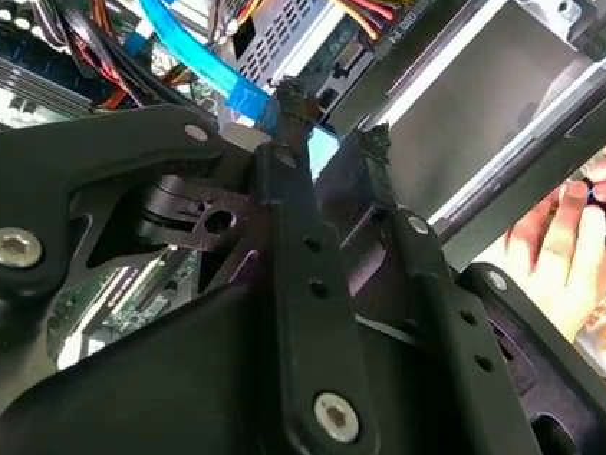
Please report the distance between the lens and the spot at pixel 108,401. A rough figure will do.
6 centimetres from the camera.

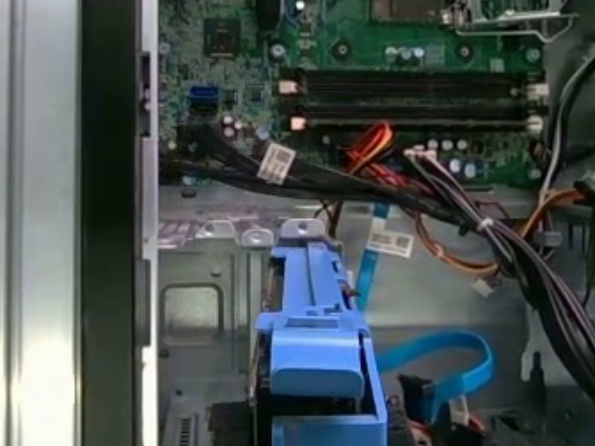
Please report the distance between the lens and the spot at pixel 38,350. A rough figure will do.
42 centimetres from the camera.

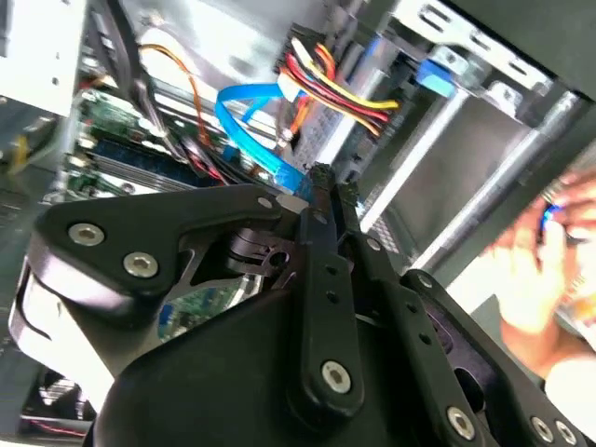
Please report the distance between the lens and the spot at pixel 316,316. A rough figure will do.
7 centimetres from the camera.

